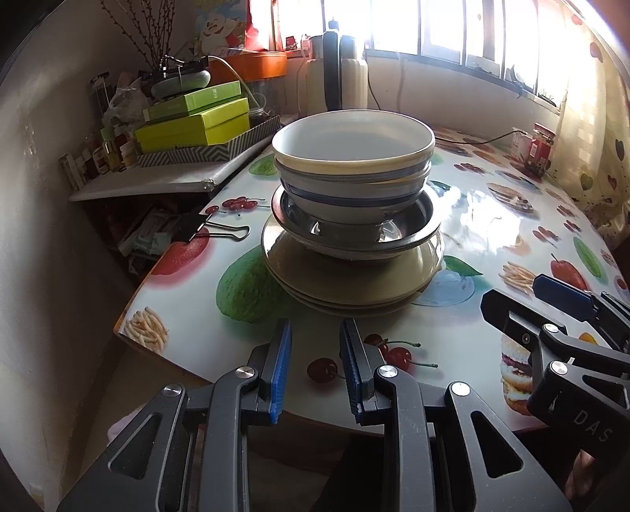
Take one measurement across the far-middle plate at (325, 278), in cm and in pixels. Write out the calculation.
Physical size ≈ 12.4 cm
Edge pixels: (264, 257), (435, 272)
Apparent size = √((435 − 264)² + (272 − 257)²) = 172 px
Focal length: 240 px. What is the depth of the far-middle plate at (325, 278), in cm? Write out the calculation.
Distance = focal length × physical size / apparent size = 240 × 12.4 / 172 = 17.3 cm
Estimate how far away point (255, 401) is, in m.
0.069
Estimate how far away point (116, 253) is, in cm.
73.8
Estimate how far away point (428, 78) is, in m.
0.487
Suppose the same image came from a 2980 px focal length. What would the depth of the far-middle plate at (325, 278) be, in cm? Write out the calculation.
Distance = focal length × physical size / apparent size = 2980 × 12.4 / 172 = 214.8 cm
